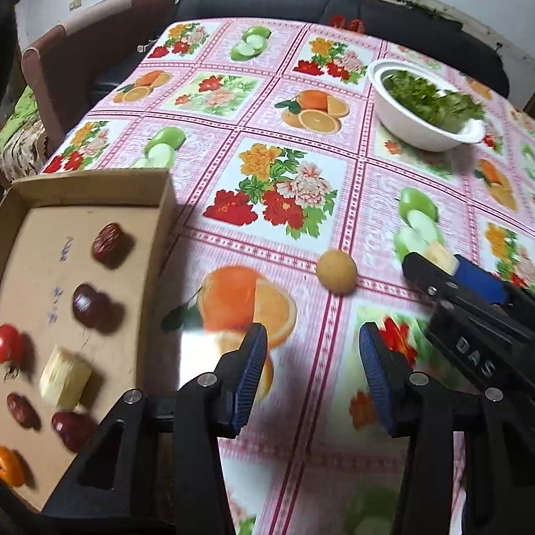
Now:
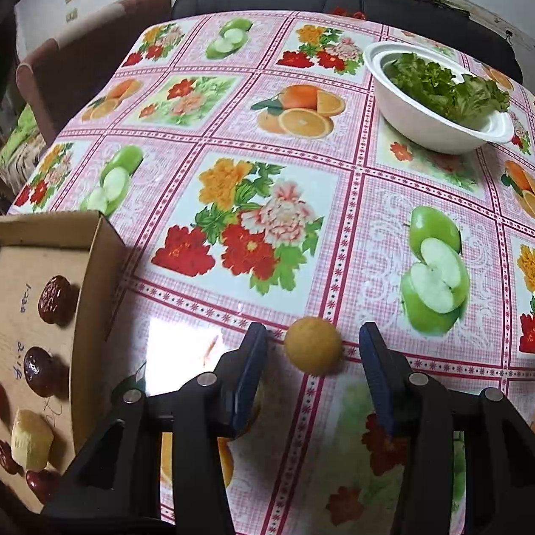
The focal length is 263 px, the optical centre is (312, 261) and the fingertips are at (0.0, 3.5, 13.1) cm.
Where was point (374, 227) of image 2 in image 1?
[373, 199]
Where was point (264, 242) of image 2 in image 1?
[295, 204]
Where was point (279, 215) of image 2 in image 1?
[305, 186]
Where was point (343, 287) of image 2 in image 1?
[353, 237]
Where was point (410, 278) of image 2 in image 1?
[400, 235]
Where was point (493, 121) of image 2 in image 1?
[468, 126]
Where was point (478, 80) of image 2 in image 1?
[457, 94]
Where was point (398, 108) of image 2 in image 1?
[392, 114]
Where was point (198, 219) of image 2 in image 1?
[241, 186]
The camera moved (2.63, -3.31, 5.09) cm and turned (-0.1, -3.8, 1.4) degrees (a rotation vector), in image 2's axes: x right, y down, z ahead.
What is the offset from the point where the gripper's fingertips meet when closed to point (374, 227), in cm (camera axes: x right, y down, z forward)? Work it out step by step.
In image 1: (373, 199)
Lens distortion: too large to triangulate
Depth by eye ≈ 15.8 cm
Right of the camera = (x - centre x) · depth / focal length = (374 - 312) · 15.8 / 263 = 3.7 cm
Down from the camera = (y - centre y) · depth / focal length = (227 - 261) · 15.8 / 263 = -2.0 cm
From the fingertips = (right, down, depth) - fingertips = (3.7, -2.0, 15.8) - (0.0, 3.5, 13.1) = (3.7, -5.5, 2.7) cm
Between the fingers? no
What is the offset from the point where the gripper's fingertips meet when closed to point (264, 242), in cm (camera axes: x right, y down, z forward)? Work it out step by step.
In image 1: (295, 204)
Lens distortion: small
With the camera's turn undone = (295, 204) rotated by (0.1, 3.8, -1.4) degrees = (311, 204)
Disparity in x = 311 - 264 = 47 px
Pixels from centre = 311 - 312 = -1 px
Depth = (focal length · move right - pixels from centre · move ahead) / disparity = (263 · 2.63 - (-1) · 5.09) / 47 = (691.69 - (-5.09)) / 47 = 696.78 / 47 = 14.8 cm
Right of the camera = (x - centre x) · depth / focal length = (264 - 312) · 14.8 / 263 = -2.7 cm
Down from the camera = (y - centre y) · depth / focal length = (242 - 261) · 14.8 / 263 = -1.1 cm
From the fingertips = (right, down, depth) - fingertips = (-2.7, -1.1, 14.8) - (0.0, 3.5, 13.1) = (-2.7, -4.6, 1.7) cm
Between the fingers? no
